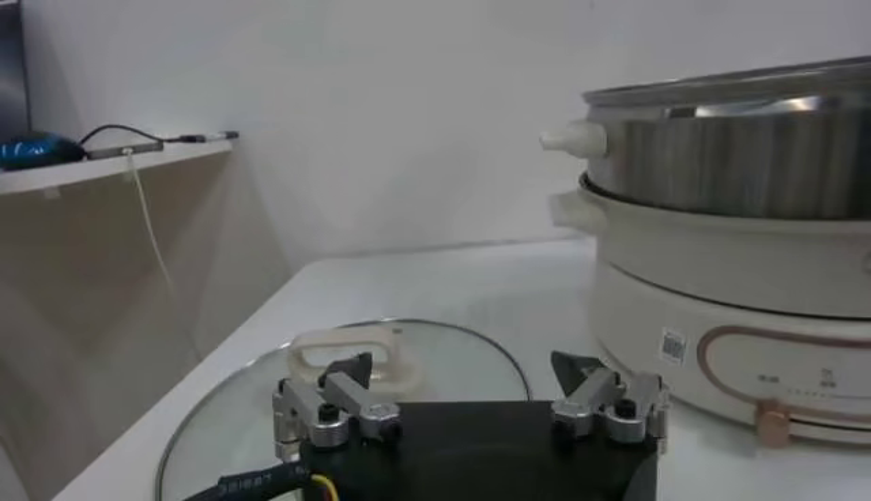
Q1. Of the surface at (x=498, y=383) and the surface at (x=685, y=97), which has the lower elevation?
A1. surface at (x=498, y=383)

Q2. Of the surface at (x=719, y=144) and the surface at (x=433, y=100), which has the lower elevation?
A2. surface at (x=719, y=144)

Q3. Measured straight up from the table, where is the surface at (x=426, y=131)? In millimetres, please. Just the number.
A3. 185

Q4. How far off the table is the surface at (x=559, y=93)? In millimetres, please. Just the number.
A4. 215

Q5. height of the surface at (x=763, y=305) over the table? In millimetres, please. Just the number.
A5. 94

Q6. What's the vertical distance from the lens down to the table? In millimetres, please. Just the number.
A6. 231

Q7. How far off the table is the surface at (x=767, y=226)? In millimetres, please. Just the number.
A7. 145

